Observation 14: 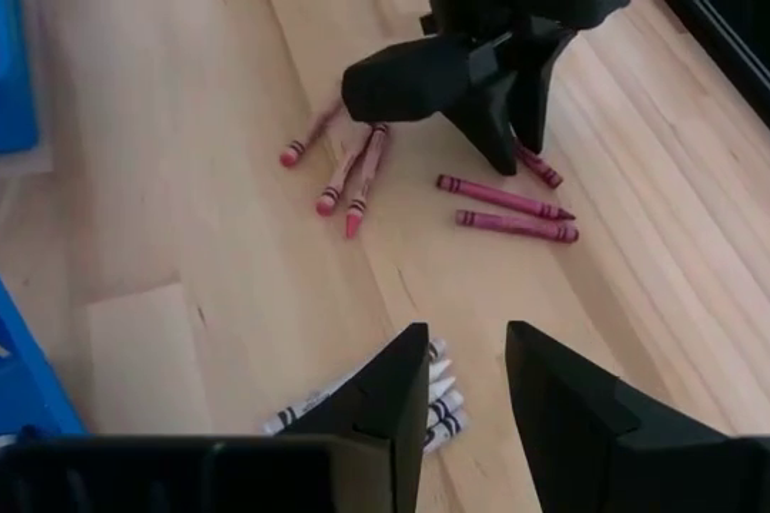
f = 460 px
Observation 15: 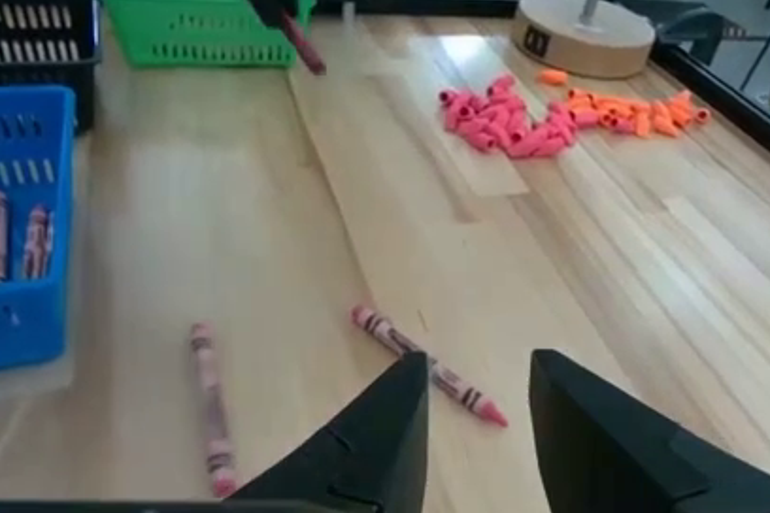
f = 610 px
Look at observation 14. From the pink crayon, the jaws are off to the left as seen in the photo.
